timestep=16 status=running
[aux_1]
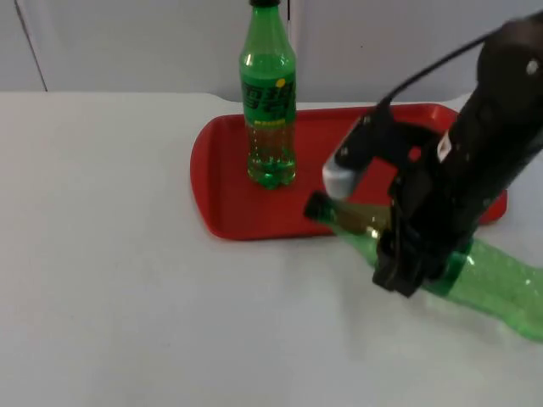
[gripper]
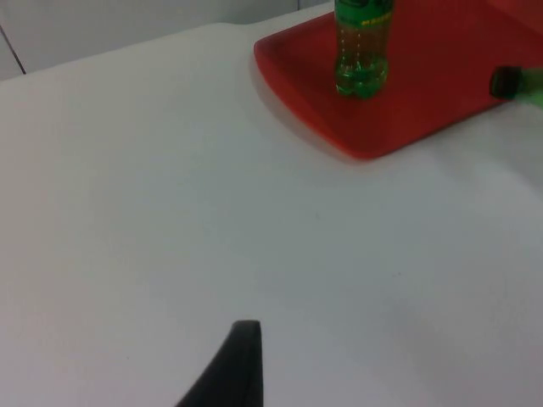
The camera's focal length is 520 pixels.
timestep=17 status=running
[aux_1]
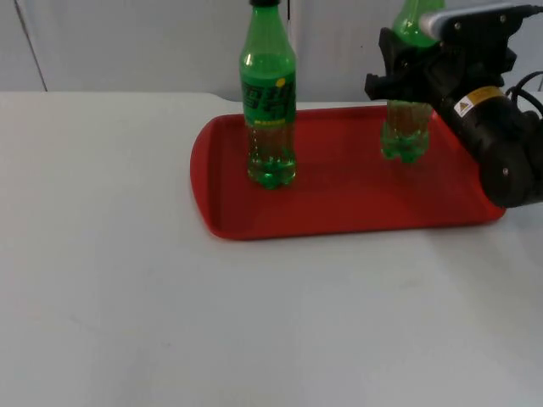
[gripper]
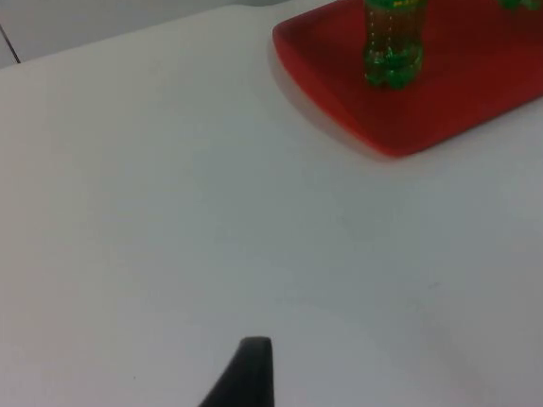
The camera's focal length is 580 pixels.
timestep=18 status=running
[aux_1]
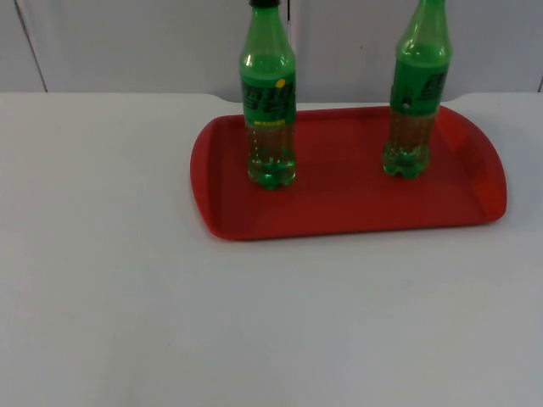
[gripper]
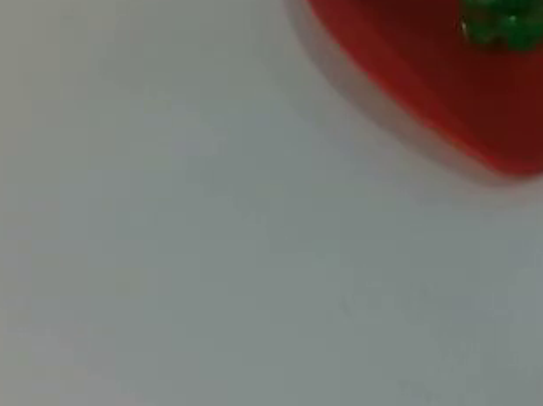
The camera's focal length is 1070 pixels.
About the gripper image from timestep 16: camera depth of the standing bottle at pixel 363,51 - 56.2 cm
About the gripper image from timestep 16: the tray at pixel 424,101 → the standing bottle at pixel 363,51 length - 9.5 cm
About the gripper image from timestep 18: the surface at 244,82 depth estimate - 62.6 cm
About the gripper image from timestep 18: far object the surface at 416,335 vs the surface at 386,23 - The surface at 386,23
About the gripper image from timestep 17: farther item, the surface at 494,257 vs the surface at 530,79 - The surface at 530,79
